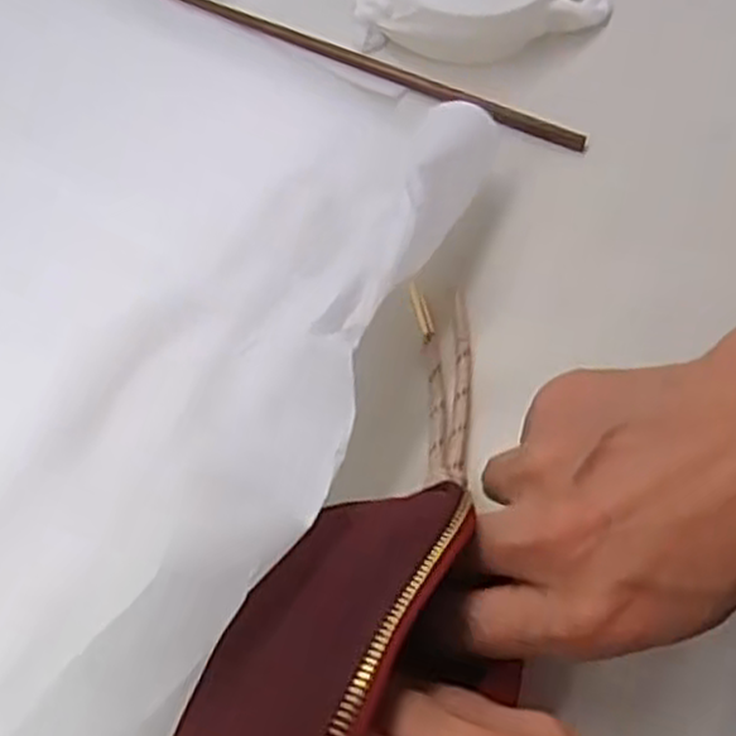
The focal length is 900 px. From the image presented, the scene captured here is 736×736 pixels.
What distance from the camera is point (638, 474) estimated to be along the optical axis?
0.25 m

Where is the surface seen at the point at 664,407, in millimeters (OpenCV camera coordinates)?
(85, 11, 255)

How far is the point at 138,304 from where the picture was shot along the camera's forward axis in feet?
1.19

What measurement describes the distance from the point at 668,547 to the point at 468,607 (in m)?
0.06

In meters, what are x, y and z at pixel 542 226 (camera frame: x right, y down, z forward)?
(0.079, -0.064, 0.396)

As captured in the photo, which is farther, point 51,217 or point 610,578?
point 51,217

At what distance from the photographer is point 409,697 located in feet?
0.79

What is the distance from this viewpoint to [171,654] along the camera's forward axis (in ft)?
0.80

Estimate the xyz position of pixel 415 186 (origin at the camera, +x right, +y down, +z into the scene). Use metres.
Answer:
(0.018, -0.066, 0.320)

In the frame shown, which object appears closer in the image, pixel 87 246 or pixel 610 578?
pixel 610 578

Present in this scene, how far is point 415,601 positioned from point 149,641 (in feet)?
0.23

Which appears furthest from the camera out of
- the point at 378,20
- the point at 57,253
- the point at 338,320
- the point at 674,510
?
the point at 378,20

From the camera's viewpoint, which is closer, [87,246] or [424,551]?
[424,551]

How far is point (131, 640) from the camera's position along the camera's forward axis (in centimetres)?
23.8

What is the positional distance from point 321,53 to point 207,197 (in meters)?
0.10

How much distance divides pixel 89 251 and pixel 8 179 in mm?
58

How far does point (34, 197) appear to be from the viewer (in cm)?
39.4

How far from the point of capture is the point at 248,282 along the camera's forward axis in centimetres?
36.4

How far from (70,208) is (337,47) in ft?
0.50

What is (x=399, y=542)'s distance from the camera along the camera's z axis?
0.826 ft

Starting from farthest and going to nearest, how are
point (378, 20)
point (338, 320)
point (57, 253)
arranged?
point (378, 20), point (57, 253), point (338, 320)

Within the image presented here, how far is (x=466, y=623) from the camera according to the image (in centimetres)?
26.4

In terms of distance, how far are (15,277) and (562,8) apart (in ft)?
0.92
